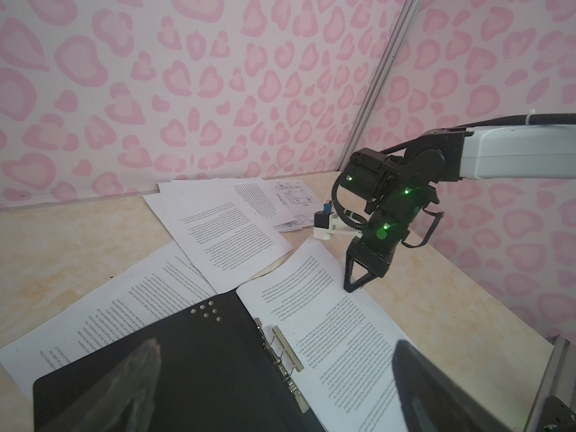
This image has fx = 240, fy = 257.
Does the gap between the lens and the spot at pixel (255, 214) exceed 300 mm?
yep
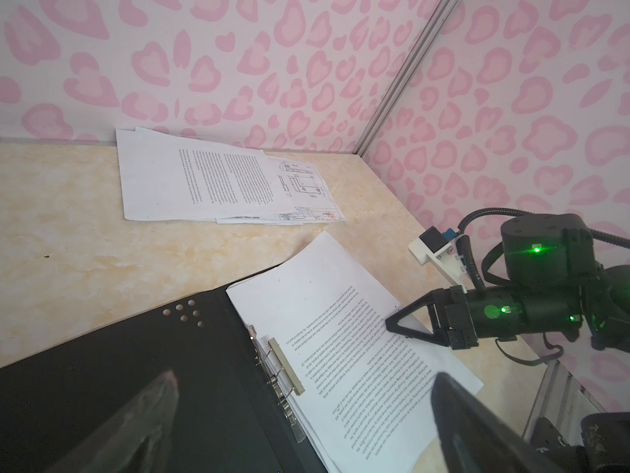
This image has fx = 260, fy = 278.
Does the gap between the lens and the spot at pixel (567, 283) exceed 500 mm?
nope
